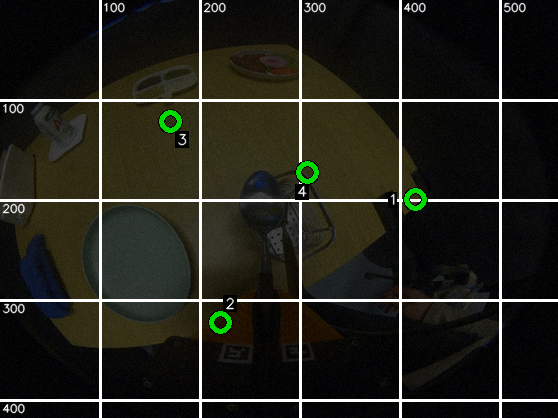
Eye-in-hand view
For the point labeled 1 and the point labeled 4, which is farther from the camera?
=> point labeled 1
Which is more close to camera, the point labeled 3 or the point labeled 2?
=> point labeled 2
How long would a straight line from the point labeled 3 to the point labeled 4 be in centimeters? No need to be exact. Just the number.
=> 30
